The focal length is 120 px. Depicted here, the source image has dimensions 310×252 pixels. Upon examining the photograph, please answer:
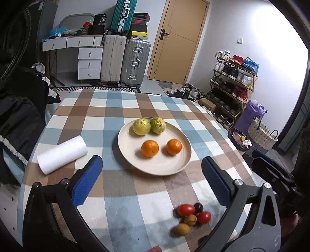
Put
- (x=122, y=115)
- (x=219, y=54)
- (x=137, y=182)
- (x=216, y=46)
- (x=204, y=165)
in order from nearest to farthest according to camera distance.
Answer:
(x=204, y=165) < (x=137, y=182) < (x=122, y=115) < (x=219, y=54) < (x=216, y=46)

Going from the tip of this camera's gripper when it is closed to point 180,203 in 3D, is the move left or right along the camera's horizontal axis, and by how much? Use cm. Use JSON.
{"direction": "right", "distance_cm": 6.1}

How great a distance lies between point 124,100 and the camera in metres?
0.49

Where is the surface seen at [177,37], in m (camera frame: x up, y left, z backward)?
(1.686, -0.510, -1.905)

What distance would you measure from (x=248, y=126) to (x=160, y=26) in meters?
2.16

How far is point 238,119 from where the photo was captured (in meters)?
1.25

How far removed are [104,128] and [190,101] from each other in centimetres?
50.0

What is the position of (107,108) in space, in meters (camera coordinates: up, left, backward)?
(0.051, 0.164, -0.417)

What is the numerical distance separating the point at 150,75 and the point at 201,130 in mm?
2120

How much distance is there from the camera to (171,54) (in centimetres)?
212.2

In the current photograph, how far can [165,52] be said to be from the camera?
2.06 meters

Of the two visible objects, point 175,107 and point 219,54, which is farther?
point 219,54

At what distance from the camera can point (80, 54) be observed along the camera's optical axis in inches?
48.26

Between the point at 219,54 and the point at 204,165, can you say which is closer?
the point at 204,165

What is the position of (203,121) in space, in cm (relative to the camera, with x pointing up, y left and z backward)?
(0.5, -23.9, -51.3)

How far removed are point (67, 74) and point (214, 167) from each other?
2436 millimetres

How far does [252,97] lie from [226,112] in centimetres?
48.1

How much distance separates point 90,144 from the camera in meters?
0.27

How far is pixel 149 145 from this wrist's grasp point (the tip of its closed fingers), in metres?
0.14

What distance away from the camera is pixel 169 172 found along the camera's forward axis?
0.25 meters

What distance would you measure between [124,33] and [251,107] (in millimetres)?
1904

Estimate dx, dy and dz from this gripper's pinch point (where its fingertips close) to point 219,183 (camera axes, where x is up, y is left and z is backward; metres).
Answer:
(-0.013, -0.053, 0.058)

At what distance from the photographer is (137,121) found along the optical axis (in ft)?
1.06

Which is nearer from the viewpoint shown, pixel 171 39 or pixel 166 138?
pixel 166 138

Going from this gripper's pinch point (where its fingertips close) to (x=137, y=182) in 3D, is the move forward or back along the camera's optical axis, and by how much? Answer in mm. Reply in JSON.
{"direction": "forward", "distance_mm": 97}

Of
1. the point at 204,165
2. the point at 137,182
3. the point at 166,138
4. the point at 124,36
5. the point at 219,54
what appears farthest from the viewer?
the point at 219,54

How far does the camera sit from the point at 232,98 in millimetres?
1467
